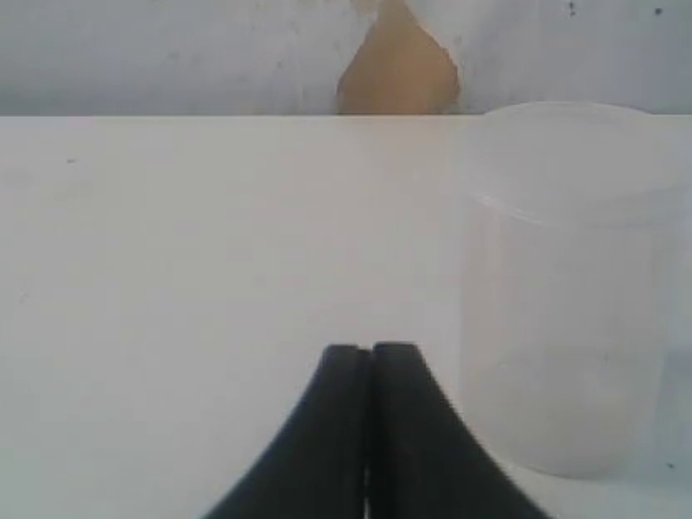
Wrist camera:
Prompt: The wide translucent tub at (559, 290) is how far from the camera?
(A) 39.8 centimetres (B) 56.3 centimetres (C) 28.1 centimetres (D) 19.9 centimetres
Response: C

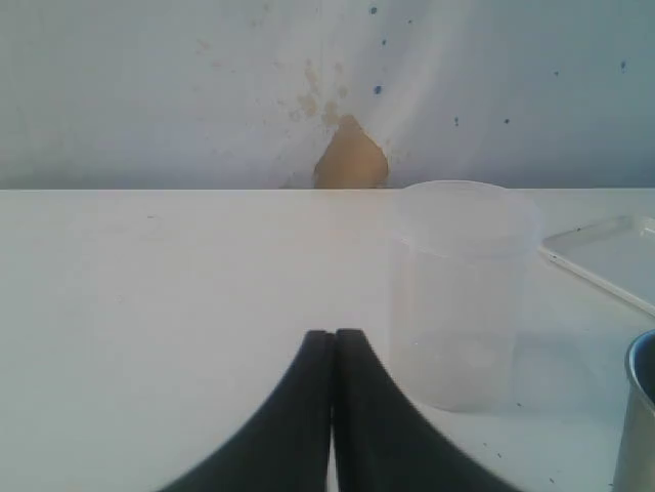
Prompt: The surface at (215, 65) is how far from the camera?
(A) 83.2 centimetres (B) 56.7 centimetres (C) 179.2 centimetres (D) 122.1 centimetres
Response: B

